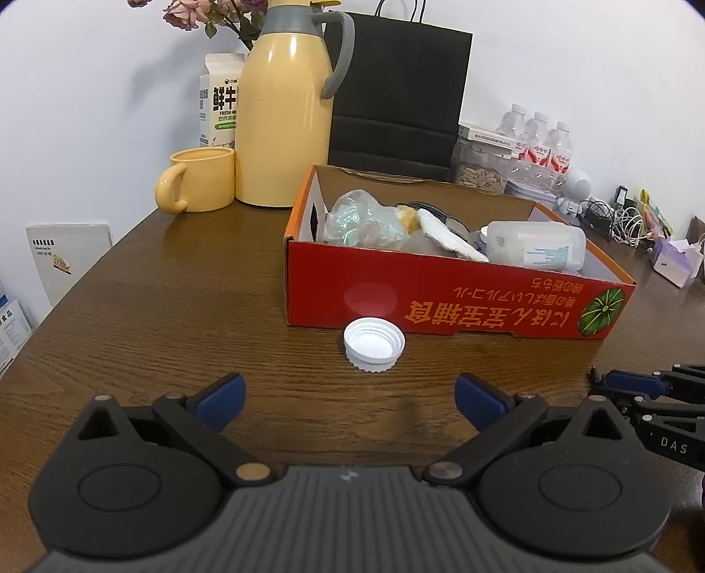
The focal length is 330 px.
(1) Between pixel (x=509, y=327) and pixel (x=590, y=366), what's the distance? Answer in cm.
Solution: It comes to 9.7 centimeters.
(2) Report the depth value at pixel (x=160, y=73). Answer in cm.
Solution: Roughly 50.9 centimeters.
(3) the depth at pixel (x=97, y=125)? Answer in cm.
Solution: Depth: 54.8 centimeters.
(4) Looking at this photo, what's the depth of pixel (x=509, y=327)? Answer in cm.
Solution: 24.9 centimeters.
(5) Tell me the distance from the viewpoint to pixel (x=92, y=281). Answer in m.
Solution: Looks like 0.257 meters.
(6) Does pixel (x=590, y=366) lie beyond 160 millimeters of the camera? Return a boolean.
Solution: true
